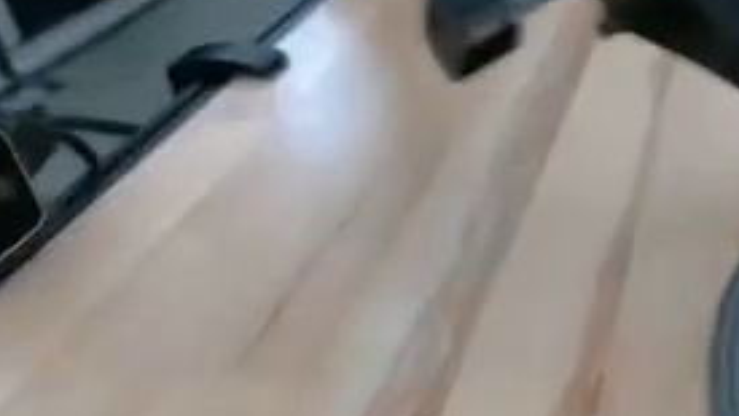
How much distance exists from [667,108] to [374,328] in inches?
8.33

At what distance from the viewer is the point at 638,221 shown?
0.351 meters

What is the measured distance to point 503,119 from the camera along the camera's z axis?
0.439m

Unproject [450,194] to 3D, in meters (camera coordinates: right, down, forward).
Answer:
(0.036, -0.005, 0.386)

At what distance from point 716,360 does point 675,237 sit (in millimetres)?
75

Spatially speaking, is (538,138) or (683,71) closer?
(538,138)

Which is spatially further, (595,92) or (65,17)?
(65,17)

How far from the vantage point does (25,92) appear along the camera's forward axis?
248.3cm

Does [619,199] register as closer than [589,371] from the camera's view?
No

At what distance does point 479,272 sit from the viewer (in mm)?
335

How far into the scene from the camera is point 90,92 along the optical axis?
244.7cm

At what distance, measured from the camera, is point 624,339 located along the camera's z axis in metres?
0.292

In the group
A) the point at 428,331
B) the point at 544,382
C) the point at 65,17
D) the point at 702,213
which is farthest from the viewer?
the point at 65,17

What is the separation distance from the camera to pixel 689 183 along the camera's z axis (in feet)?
1.214

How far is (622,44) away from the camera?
1.653 ft

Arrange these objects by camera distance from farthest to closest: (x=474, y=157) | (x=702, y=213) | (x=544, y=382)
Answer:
(x=474, y=157) → (x=702, y=213) → (x=544, y=382)

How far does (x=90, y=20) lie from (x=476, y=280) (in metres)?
2.689

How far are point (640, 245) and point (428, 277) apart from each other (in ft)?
0.279

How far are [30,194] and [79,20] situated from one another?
8.428ft

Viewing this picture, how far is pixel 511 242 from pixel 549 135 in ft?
0.299

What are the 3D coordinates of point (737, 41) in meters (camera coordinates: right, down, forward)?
(0.115, -0.053, 0.265)

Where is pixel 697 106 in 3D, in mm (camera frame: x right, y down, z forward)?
(165, -53, 430)

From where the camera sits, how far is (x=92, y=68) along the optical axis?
2584 millimetres
